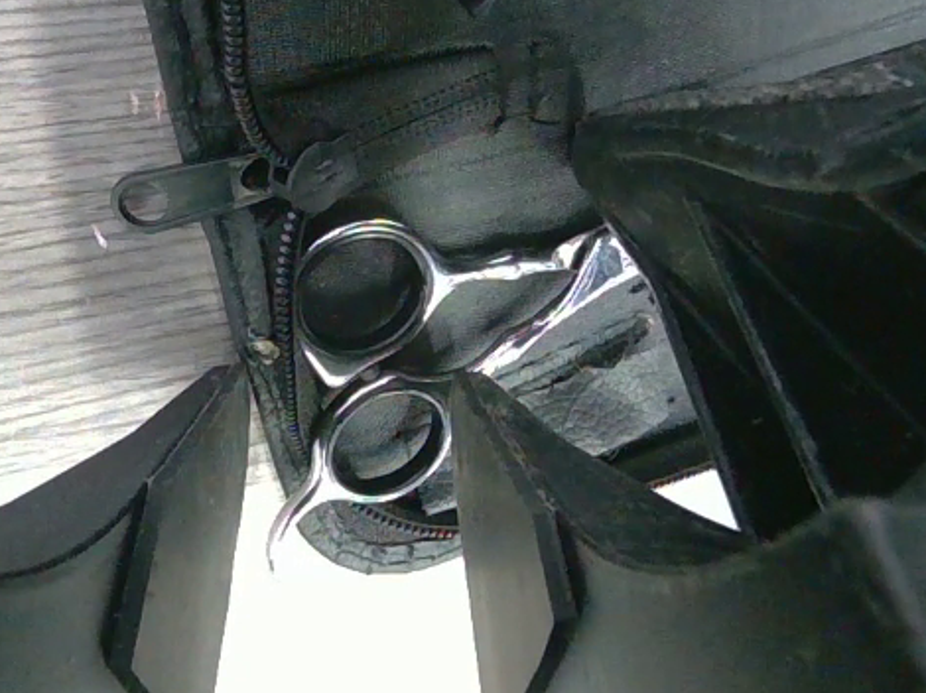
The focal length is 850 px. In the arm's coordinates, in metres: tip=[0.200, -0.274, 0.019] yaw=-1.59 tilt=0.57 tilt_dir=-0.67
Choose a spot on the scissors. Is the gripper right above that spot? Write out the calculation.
Scissors: at (590, 254)
Where the gripper would land: (342, 390)
Gap right in the picture: about 0.049 m
Gap up in the picture: about 0.019 m
Picture right, in the arm's axes = (cos(yaw), sin(yaw)) = (cos(-1.59), sin(-1.59)) = (-0.019, -1.000)
Picture up, in the arm's axes = (-sin(yaw), cos(yaw)) = (1.000, -0.019)
Move = gap right * picture right + gap up * picture up = 0.049 * (-0.019, -1.000) + 0.019 * (1.000, -0.019) = (0.018, -0.049) m
Goal = tip + move = (0.200, -0.274) + (0.018, -0.049) = (0.218, -0.323) m
Length of the move = sqrt(0.018^2 + (-0.049)^2) = 0.052 m
Lined up (within 0.02 m)? 0.052 >= 0.02, so no
